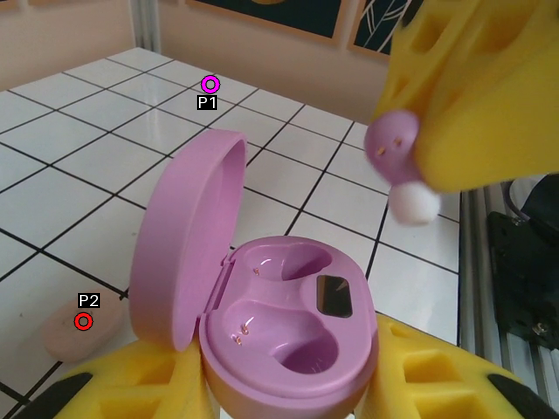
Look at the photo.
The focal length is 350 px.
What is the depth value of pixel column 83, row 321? About 26.1 cm.
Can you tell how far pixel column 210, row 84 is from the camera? About 66.7 cm.
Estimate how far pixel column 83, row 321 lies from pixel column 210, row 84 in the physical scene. About 52.4 cm.
